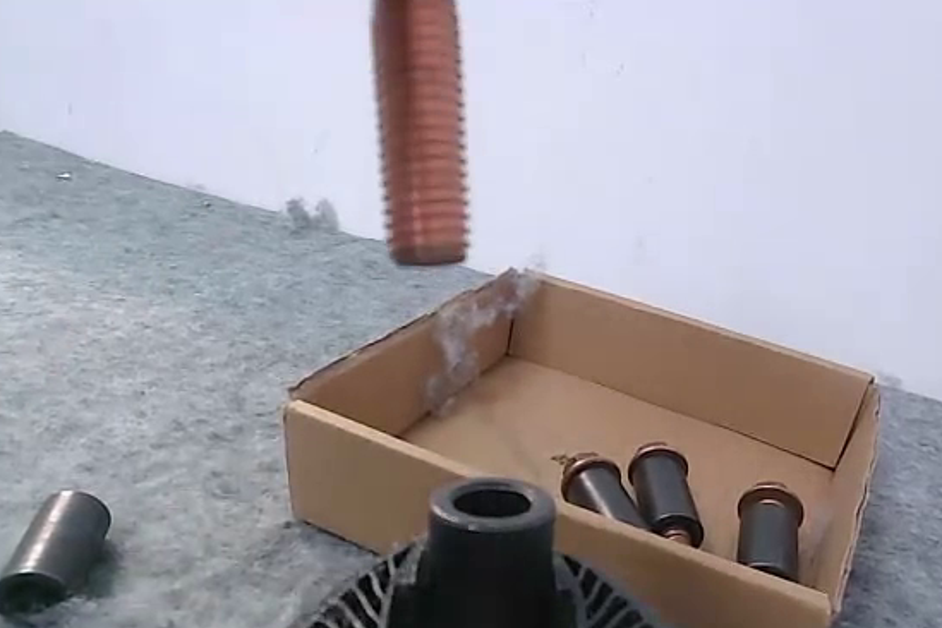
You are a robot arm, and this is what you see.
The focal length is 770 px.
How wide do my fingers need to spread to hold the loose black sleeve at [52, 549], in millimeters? 22 mm
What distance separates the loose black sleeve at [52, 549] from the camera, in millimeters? 219 mm
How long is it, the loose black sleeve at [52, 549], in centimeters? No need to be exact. 4 cm
